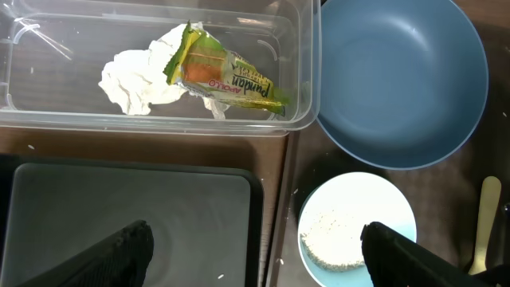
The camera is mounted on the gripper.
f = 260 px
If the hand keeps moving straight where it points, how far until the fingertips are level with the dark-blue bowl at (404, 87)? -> Around 9.5 inches forward.
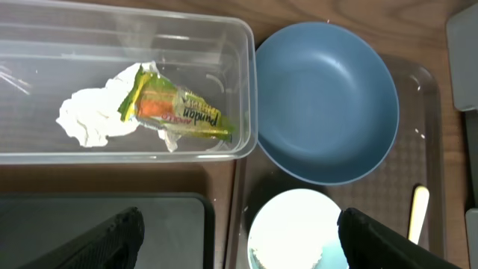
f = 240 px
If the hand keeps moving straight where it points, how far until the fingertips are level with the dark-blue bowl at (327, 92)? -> Around 10.6 inches forward.
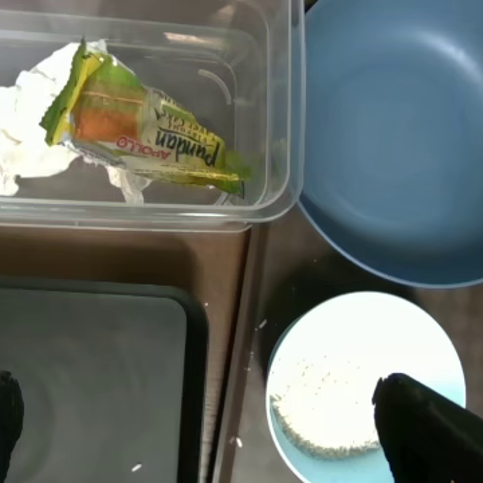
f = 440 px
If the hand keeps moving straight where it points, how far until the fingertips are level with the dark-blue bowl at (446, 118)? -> Around 10.0 inches forward.
